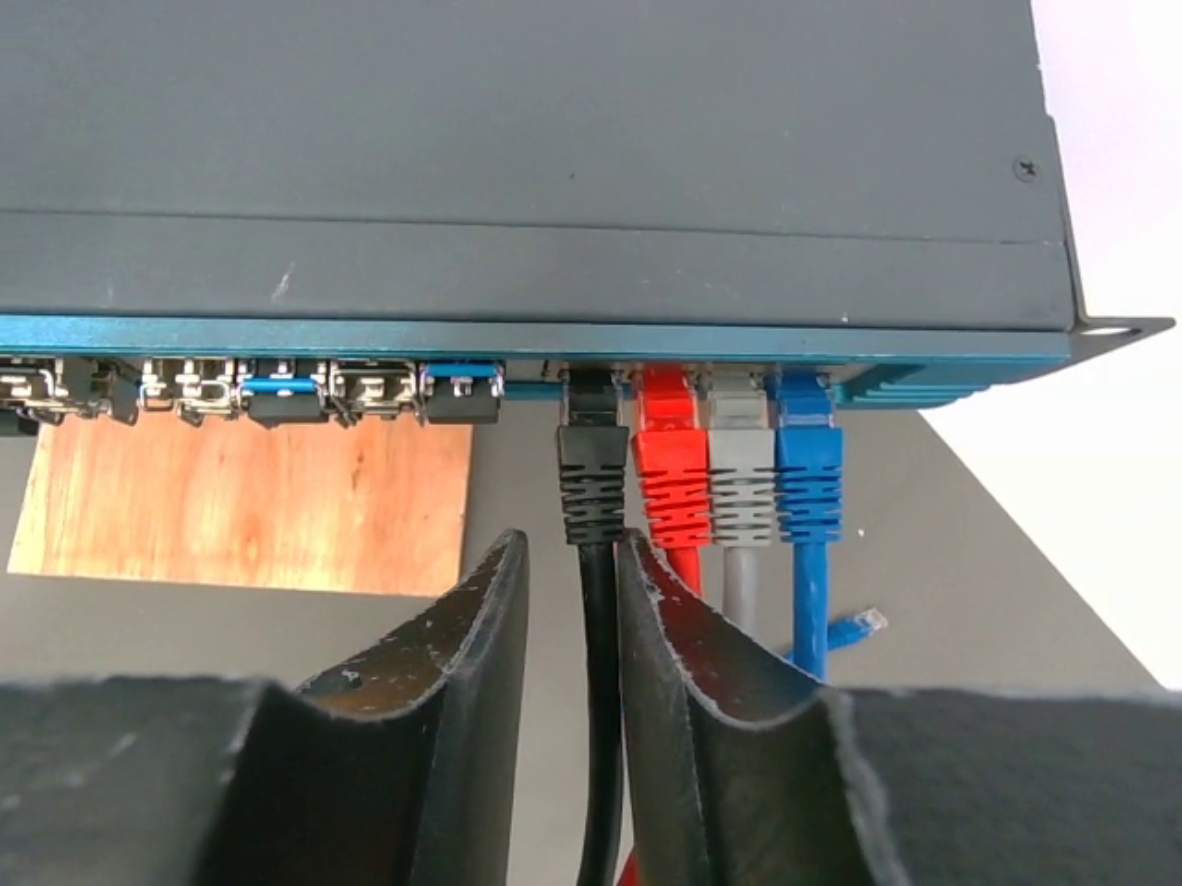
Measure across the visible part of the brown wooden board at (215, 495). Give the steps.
Real size ≈ 22.1 cm
Opposite edges: (29, 485), (464, 509)
Size in the image = √((464 - 29)² + (509 - 485)²) = 436 px
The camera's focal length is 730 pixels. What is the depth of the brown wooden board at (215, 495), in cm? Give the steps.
Depth = focal length × real size / size in the image = 730 × 22.1 / 436 = 37.0 cm
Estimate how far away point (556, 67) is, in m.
0.12
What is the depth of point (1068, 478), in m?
0.47
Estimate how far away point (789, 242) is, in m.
0.12
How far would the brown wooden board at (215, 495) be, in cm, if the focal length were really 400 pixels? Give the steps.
Depth = focal length × real size / size in the image = 400 × 22.1 / 436 = 20.3 cm
